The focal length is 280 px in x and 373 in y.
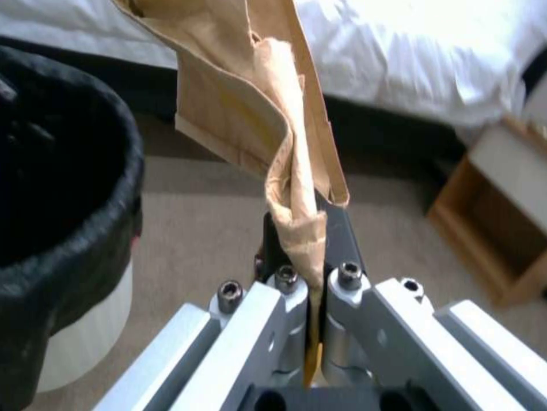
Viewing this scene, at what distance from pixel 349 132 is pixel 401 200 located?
0.519 metres

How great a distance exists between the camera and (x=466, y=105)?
38.39 inches

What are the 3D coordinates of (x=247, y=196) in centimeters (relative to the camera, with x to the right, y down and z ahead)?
(-9.1, -2.5, 98.3)

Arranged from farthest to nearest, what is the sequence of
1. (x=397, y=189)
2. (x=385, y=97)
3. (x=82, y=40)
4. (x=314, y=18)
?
(x=397, y=189) > (x=385, y=97) > (x=314, y=18) > (x=82, y=40)

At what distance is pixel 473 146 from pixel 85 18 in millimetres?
1339

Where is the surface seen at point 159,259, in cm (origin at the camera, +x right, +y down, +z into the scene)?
(-28.9, 10.3, 70.7)

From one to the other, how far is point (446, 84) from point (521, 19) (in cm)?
49.2

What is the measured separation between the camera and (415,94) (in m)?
0.925

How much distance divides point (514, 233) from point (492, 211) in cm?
11.7

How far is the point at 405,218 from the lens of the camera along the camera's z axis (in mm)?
1257

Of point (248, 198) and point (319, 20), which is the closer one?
point (319, 20)

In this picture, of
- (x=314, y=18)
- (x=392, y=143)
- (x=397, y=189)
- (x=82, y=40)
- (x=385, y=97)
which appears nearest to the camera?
(x=82, y=40)

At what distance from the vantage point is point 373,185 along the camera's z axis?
135.5cm

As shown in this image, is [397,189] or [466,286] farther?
[397,189]

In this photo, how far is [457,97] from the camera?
96.4cm

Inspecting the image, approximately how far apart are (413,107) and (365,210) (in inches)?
14.45

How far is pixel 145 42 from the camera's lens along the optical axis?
588 millimetres

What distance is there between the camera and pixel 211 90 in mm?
137

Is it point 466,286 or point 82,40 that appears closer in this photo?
point 82,40

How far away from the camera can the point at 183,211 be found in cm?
83.7

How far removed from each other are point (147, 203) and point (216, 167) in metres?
0.286

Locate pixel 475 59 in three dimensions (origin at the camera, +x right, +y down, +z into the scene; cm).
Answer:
(67.3, -36.5, 92.3)

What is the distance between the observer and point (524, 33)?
1.104m
